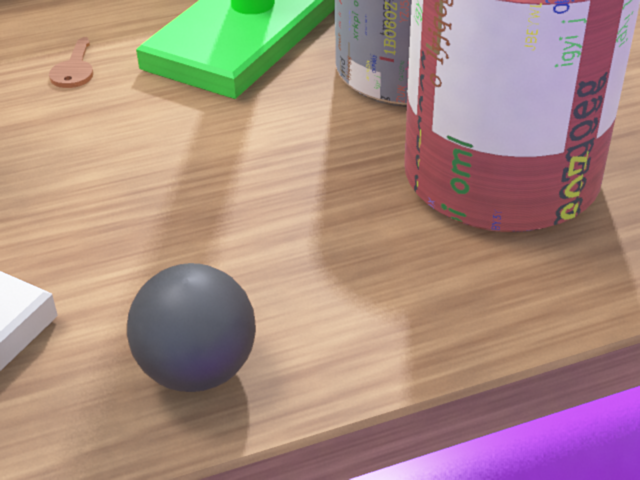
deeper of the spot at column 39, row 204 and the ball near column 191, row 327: spot at column 39, row 204
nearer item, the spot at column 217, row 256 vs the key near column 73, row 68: spot at column 217, row 256
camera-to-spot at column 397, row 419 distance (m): 0.340
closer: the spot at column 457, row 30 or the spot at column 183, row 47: spot at column 457, row 30
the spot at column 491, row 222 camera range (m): 0.396
